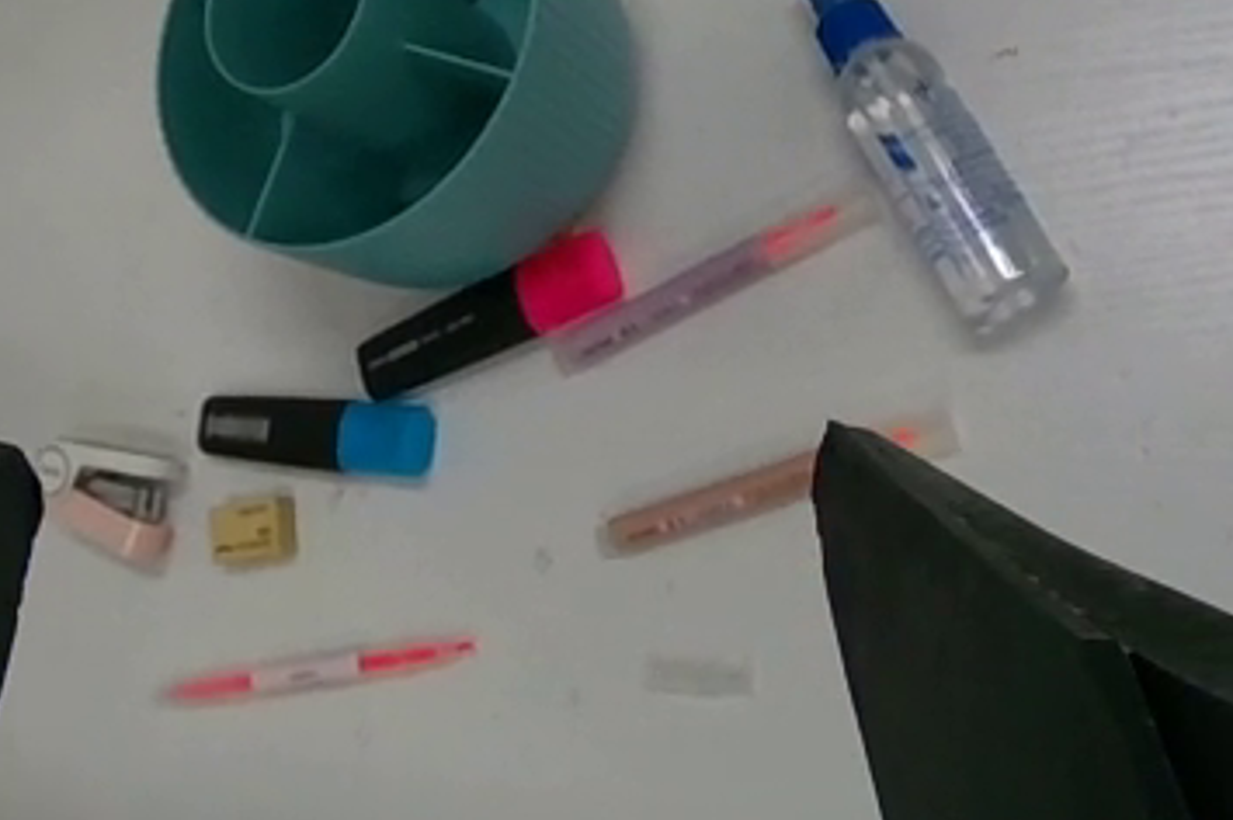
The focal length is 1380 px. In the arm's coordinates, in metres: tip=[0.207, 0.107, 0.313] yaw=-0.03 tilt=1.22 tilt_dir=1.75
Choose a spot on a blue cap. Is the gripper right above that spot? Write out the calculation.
Blue cap: pixel (387, 439)
Going straight down, the gripper lands at: (983, 602)
Offset right in the image ≈ -0.192 m
Offset up in the image ≈ 0.064 m
Image right, in the arm's axes = (cos(yaw), sin(yaw)) = (cos(-0.03), sin(-0.03)) = (1.000, -0.030)
Image up, in the arm's axes = (-sin(yaw), cos(yaw)) = (0.030, 1.000)
Move = offset right × image right + offset up × image up = -0.192 × (1.000, -0.030) + 0.064 × (0.030, 1.000) = (-0.190, 0.070) m
Goal = tip + move = (0.207, 0.107) + (-0.190, 0.070) = (0.017, 0.177) m
Distance to move = √((-0.190)² + 0.070²) = 0.202 m
Lined up (within 0.02 m)? 0.202 ≥ 0.02, so no
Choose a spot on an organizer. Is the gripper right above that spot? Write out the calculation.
Organizer: pixel (397, 46)
Going straight down, the gripper lands at: (983, 602)
Offset right in the image ≈ -0.130 m
Offset up in the image ≈ 0.164 m
Image right, in the arm's axes = (cos(yaw), sin(yaw)) = (cos(-0.03), sin(-0.03)) = (1.000, -0.030)
Image up, in the arm's axes = (-sin(yaw), cos(yaw)) = (0.030, 1.000)
Move = offset right × image right + offset up × image up = -0.130 × (1.000, -0.030) + 0.164 × (0.030, 1.000) = (-0.125, 0.168) m
Goal = tip + move = (0.207, 0.107) + (-0.125, 0.168) = (0.082, 0.275) m
Distance to move = √((-0.125)² + 0.168²) = 0.209 m
Lined up (within 0.02 m)? 0.209 ≥ 0.02, so no
